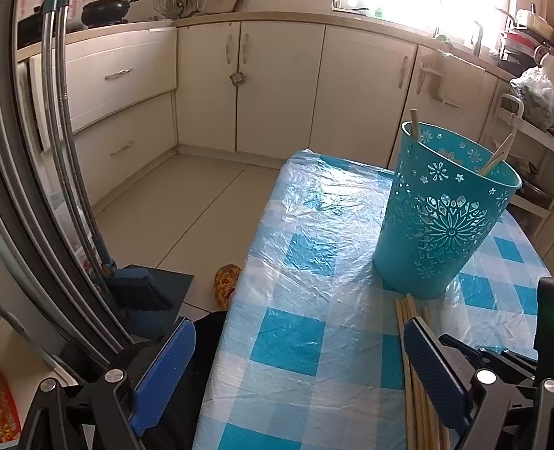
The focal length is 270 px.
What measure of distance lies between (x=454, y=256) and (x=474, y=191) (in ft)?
0.238

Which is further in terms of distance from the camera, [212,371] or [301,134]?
[301,134]

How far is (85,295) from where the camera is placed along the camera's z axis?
0.300 metres

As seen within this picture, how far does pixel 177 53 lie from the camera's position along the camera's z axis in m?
1.072

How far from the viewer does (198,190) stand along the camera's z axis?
1.179 meters

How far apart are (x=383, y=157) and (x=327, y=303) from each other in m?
1.024

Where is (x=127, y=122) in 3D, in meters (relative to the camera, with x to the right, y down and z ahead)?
(-0.660, -0.456, 0.990)

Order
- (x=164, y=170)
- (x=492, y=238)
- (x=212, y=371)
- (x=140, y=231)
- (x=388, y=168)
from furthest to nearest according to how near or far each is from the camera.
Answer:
1. (x=164, y=170)
2. (x=388, y=168)
3. (x=140, y=231)
4. (x=492, y=238)
5. (x=212, y=371)

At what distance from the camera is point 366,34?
81.8 centimetres

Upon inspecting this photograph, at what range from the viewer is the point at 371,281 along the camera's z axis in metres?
0.275

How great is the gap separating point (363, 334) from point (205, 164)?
1305mm

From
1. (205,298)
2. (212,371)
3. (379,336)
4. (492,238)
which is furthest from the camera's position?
(205,298)

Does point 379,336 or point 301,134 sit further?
point 301,134

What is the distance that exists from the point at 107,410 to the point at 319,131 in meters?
1.211

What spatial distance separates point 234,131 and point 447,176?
1.231m

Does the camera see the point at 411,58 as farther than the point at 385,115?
No

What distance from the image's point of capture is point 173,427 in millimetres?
147

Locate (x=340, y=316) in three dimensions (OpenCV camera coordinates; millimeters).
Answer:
(59, 86, 237)

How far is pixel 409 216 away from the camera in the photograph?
217 mm

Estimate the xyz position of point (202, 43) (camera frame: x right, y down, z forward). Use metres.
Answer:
(-0.362, -0.851, 1.021)

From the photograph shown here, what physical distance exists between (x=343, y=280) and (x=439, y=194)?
136mm

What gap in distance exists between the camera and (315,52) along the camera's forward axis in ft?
3.055

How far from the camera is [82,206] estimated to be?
404mm
